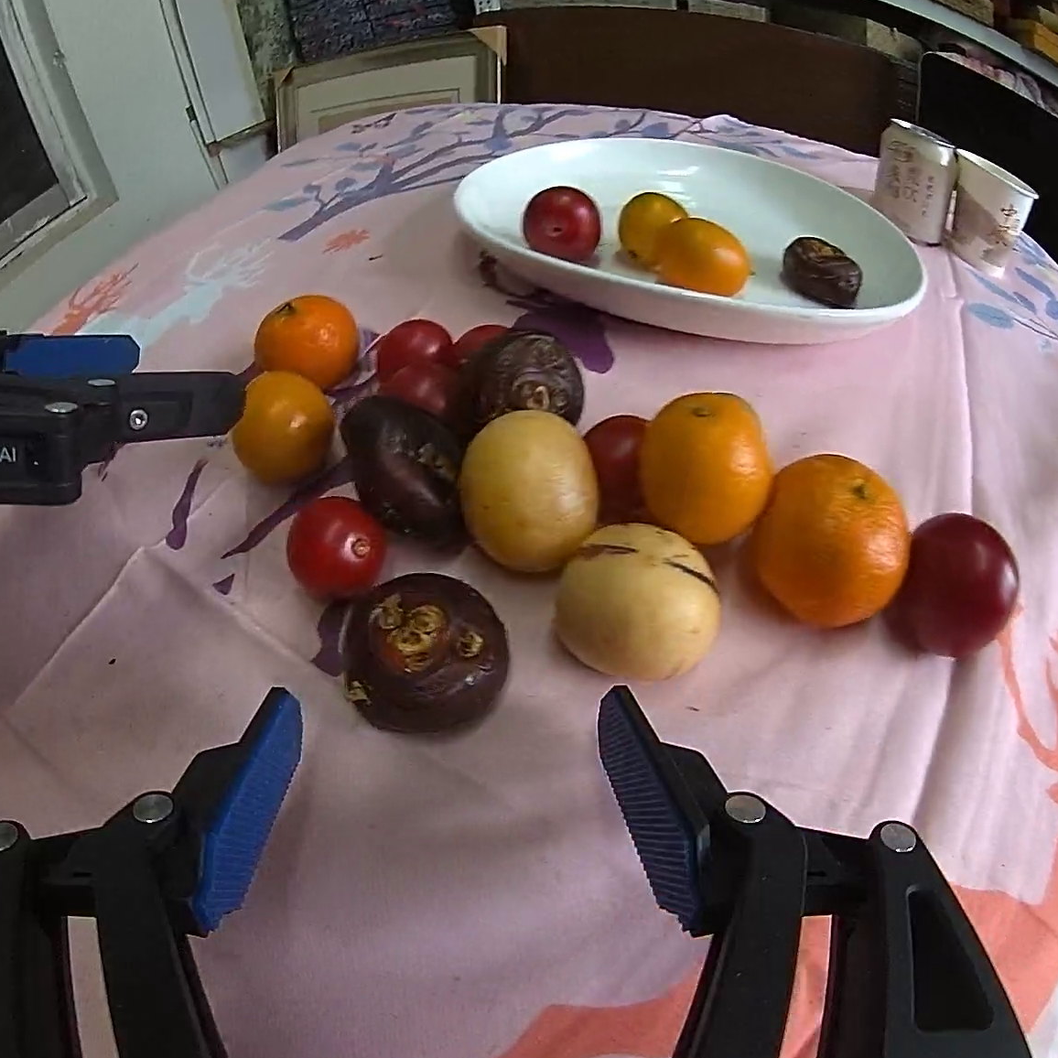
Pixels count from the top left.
Query: Please work out how wide the dark purple mangosteen is.
[A] 6.3 centimeters
[B] 4.1 centimeters
[C] 2.7 centimeters
[D] 1.8 centimeters
Result: B
Query: How far off is the dark purple mangosteen from whoever took this picture?
[A] 61.3 centimeters
[B] 28.1 centimeters
[C] 133.8 centimeters
[D] 12.9 centimeters
Result: D
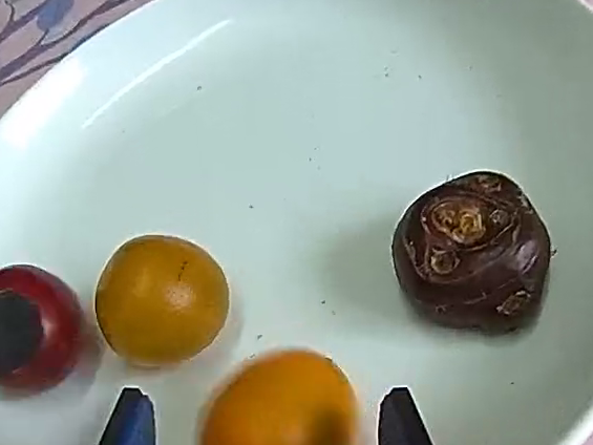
Query: Please work out how wide the yellow tomato is.
[A] 3.8 centimeters
[B] 5.4 centimeters
Result: A
Query: How far off is the white plate from whoever took this picture?
[A] 14.3 centimeters
[B] 8.2 centimeters
[C] 4.7 centimeters
[D] 25.0 centimeters
Result: D
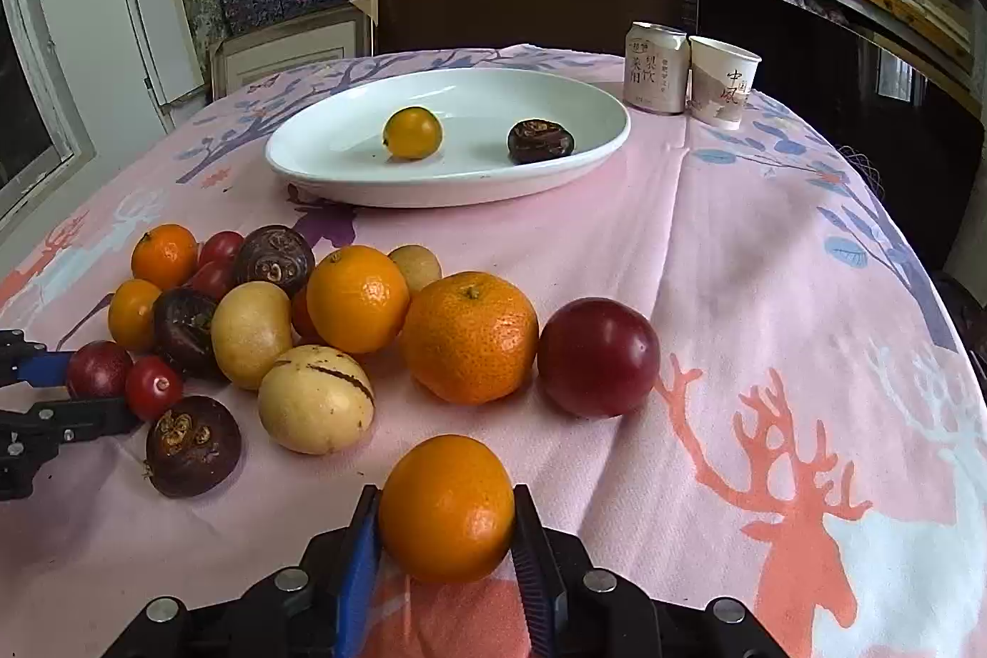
Query: How far off is the large mandarin from whoever took this picture?
[A] 13.4 centimeters
[B] 6.6 centimeters
Result: A
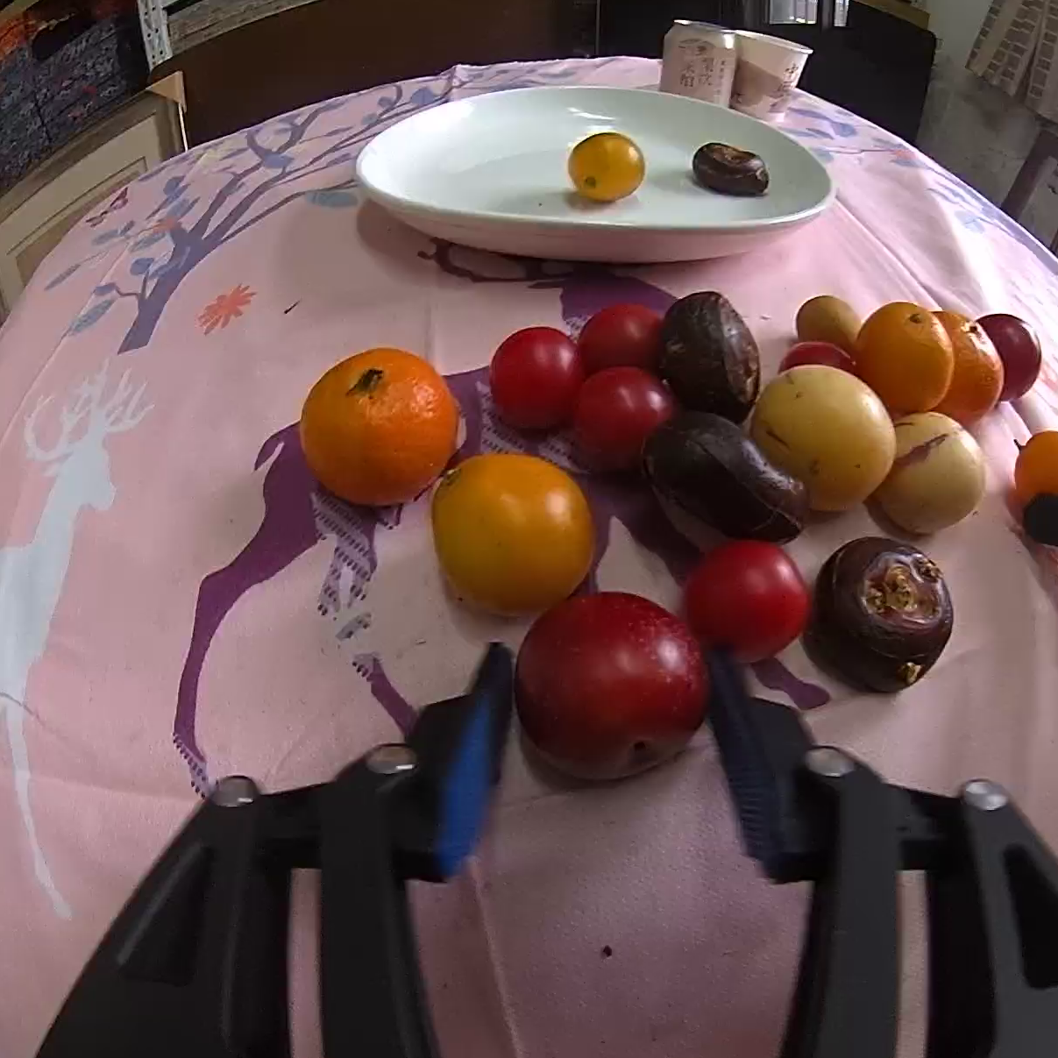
Query: How far off is the dark red plum from whoever took this picture?
[A] 4.8 centimeters
[B] 9.3 centimeters
[C] 2.5 centimeters
[D] 18.0 centimeters
Result: B
